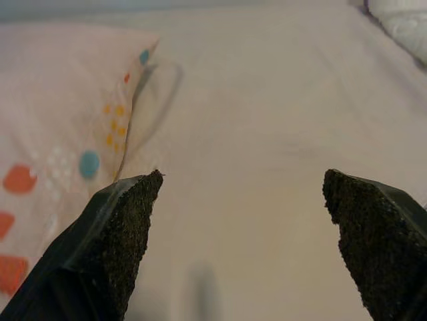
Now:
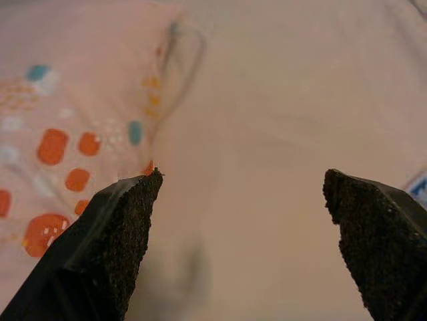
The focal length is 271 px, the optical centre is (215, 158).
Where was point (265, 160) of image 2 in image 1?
[249, 195]
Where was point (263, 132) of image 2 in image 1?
[245, 164]
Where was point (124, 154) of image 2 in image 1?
[70, 191]
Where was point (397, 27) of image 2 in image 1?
[379, 56]
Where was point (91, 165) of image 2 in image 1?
[19, 206]
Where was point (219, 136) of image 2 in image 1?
[195, 169]
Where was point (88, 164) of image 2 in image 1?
[15, 205]
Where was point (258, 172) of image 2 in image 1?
[240, 210]
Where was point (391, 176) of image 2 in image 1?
hidden
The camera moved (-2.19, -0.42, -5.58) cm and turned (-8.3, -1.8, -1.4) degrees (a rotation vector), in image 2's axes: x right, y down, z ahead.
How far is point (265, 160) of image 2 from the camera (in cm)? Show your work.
In image 1: (249, 195)
Lens distortion: small
Corrected for the turn = (249, 195) rotated by (8.3, 1.8, 1.4) degrees = (257, 157)
Disparity in x = 257 − 265 = -8 px, too small to triangulate
Estimated depth ≈ 41.3 cm
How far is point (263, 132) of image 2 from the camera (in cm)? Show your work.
In image 1: (245, 164)
Lens distortion: small
Corrected for the turn = (245, 164) rotated by (8.3, 1.8, 1.4) degrees = (254, 125)
Disparity in x = 254 − 263 = -9 px, too small to triangulate
Estimated depth ≈ 44.0 cm
